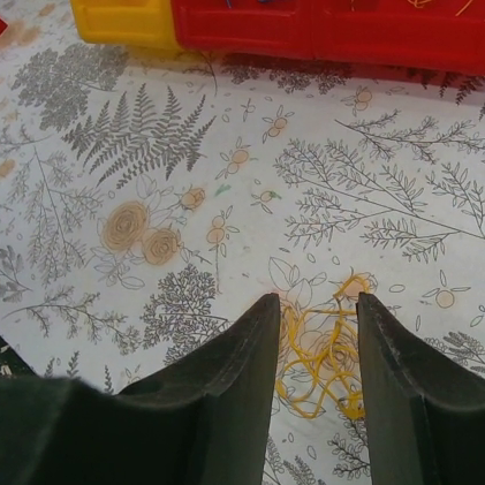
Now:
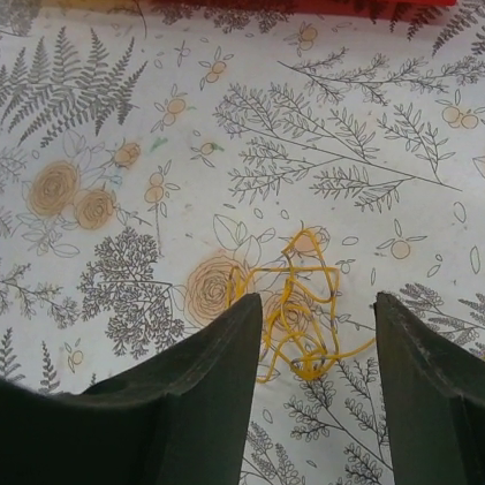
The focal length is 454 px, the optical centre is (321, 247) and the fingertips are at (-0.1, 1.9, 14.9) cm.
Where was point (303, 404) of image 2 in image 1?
[346, 443]
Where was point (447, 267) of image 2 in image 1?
out of view
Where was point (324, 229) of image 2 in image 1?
[372, 276]
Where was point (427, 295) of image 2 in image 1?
[470, 344]
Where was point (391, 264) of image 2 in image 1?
[435, 312]
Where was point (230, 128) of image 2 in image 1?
[289, 178]
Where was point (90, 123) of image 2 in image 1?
[161, 169]
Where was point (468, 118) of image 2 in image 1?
out of view
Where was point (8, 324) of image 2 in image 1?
[76, 347]
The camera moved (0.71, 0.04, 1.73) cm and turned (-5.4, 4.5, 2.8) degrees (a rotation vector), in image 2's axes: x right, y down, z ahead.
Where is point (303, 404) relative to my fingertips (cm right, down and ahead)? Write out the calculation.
In image 1: (346, 443)
Lens distortion: small
Without the rotation = (346, 443) rotated by (5.4, -4.5, -2.8) degrees = (318, 393)
Parallax in x = 318 - 303 = 15 px
Pixels from centre = 318 - 321 = -3 px
Depth = (focal length × move right - pixels from centre × move ahead) / parallax = (454 × 0.71 - (-3) × 1.73) / 15 = (322.34 - (-5.19)) / 15 = 327.53 / 15 = 21.8 cm
Right of the camera = (x - centre x) × depth / focal length = (303 - 321) × 21.8 / 454 = -0.9 cm
Down from the camera = (y - centre y) × depth / focal length = (404 - 247) × 21.8 / 454 = 7.5 cm
From the fingertips = (right, down, depth) - fingertips = (-0.9, 7.5, 21.8) - (-0.1, 1.9, 14.9) = (-0.8, 5.6, 6.9) cm
Would the fingertips close on that exact spot? no
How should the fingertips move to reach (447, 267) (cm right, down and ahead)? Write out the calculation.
In image 1: out of view, so can't triangulate
Depth by eye ≈ 21.1 cm
Right of the camera = (x - centre x) × depth / focal length = (447 - 321) × 21.1 / 454 = 5.9 cm
Down from the camera = (y - centre y) × depth / focal length = (267 - 247) × 21.1 / 454 = 0.9 cm
From the fingertips = (right, down, depth) - fingertips = (5.9, 0.9, 21.1) - (-0.1, 1.9, 14.9) = (6.0, -1.0, 6.2) cm
Would the fingertips close on that exact spot? no
